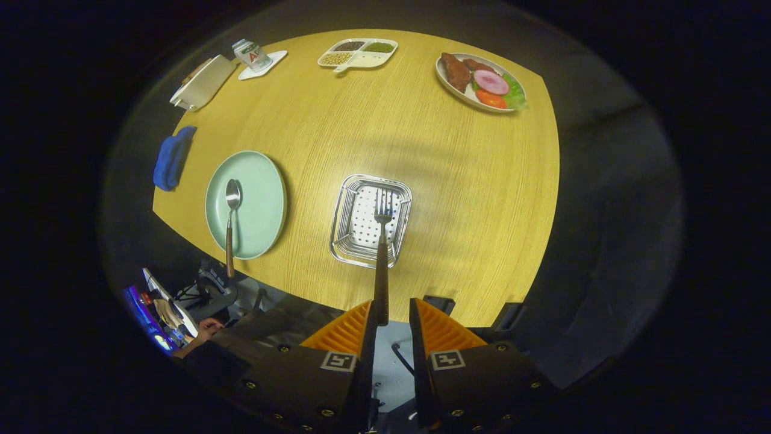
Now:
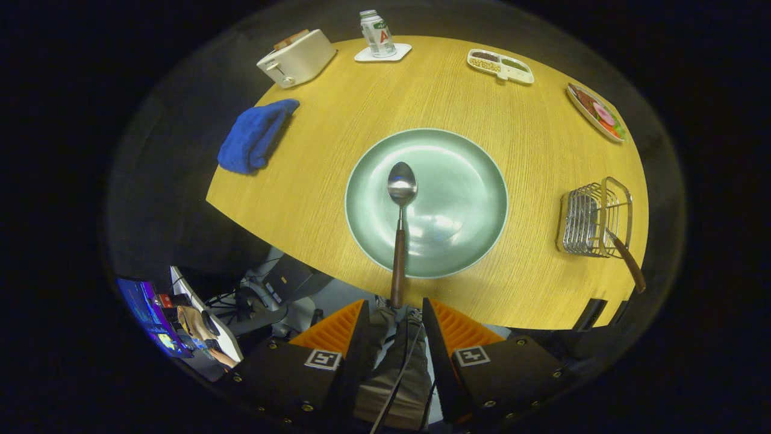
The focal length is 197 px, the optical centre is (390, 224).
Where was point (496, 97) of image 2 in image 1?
[323, 94]
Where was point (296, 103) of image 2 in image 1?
[194, 129]
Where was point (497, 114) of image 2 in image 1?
[311, 115]
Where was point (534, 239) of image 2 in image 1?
[321, 231]
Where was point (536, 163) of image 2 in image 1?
[332, 159]
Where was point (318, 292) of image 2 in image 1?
hidden
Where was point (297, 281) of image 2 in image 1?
hidden
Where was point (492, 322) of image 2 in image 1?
[303, 296]
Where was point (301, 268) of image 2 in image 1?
hidden
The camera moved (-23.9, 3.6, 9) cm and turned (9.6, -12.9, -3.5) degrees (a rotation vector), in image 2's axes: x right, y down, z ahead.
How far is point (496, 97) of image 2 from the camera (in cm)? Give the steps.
Same point in image 1: (323, 94)
Lens distortion: too large to triangulate
Depth: about 25.3 cm
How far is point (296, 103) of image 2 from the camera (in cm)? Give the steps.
Same point in image 1: (194, 129)
Lens distortion: too large to triangulate
Depth: about 33.2 cm
